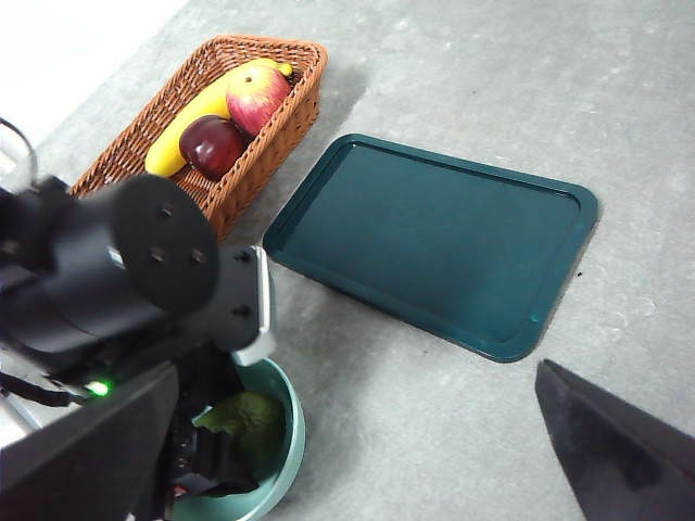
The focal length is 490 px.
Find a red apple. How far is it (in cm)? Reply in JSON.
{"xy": [211, 143], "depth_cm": 48.7}
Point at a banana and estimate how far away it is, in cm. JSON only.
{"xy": [165, 160], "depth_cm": 51.9}
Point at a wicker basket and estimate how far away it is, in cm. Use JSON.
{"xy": [223, 200], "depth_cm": 45.1}
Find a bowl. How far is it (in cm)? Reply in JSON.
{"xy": [264, 377], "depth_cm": 35.2}
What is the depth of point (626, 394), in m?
0.315
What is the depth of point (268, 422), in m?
0.335
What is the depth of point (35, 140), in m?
0.732
